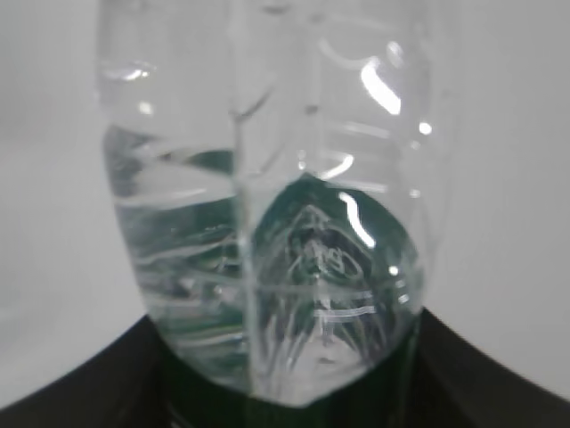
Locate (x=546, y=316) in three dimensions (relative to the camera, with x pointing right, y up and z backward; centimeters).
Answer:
(15.7, -7.2, -26.7)

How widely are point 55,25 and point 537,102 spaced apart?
0.277 metres

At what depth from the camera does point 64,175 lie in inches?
9.26

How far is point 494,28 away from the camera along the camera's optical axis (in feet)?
0.905

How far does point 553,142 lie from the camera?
269 millimetres

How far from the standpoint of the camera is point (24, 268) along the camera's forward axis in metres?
0.208

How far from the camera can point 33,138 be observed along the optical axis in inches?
8.39

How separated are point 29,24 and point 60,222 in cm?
9.8

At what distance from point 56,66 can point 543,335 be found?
0.315 meters

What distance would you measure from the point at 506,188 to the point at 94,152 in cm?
25.0

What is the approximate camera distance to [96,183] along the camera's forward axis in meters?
0.262

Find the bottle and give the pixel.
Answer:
(268, 224)

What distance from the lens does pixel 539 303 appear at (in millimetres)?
268

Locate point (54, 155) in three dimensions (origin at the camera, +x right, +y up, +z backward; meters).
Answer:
(-0.120, 0.022, -0.227)

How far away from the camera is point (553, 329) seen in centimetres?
26.6
